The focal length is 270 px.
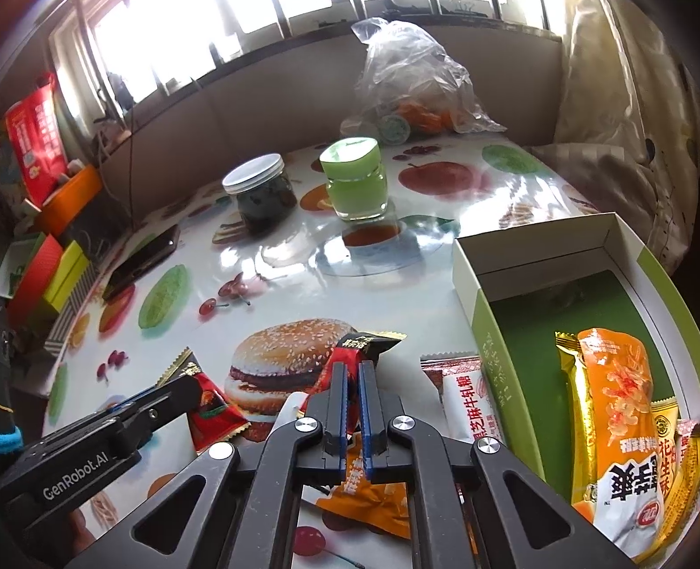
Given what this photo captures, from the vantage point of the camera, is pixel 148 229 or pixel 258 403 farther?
pixel 148 229

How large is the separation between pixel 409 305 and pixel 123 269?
1.381ft

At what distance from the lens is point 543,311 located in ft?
0.446

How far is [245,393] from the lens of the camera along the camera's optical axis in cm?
15.3

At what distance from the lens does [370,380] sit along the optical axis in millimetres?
103

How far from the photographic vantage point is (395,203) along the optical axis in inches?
9.88

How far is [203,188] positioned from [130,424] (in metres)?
0.506

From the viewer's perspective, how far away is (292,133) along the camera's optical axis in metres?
0.453

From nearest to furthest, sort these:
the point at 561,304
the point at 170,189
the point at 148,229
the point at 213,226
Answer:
1. the point at 561,304
2. the point at 213,226
3. the point at 148,229
4. the point at 170,189

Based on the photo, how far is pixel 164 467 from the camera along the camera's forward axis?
0.122 meters

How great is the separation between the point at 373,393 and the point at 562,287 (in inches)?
5.74

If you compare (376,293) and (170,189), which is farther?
(170,189)

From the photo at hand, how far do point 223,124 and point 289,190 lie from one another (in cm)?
31.1

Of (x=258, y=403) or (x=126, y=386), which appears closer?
(x=258, y=403)

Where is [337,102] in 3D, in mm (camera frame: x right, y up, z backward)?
(-23, 332, -418)

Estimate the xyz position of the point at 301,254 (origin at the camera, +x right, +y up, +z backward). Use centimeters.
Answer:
(-4.2, 2.5, -23.1)

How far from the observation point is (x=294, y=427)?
75 millimetres

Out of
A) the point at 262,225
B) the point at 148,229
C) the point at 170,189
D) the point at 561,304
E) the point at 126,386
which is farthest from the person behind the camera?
the point at 170,189

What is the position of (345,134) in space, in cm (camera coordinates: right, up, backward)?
(-0.7, 23.1, -37.5)

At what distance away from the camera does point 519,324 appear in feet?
0.444

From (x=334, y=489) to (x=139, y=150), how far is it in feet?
2.228

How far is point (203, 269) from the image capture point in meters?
0.259

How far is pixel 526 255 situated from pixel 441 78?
272 millimetres
